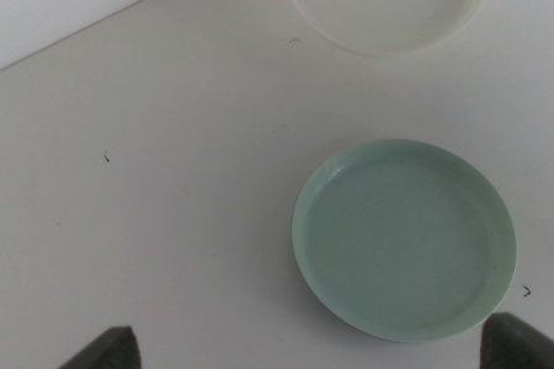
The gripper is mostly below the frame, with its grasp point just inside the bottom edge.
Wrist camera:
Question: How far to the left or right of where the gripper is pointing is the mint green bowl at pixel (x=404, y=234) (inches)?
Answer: For the mint green bowl at pixel (x=404, y=234): 3.6 inches right.

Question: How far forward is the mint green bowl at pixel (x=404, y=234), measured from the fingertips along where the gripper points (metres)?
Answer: About 0.352 metres.

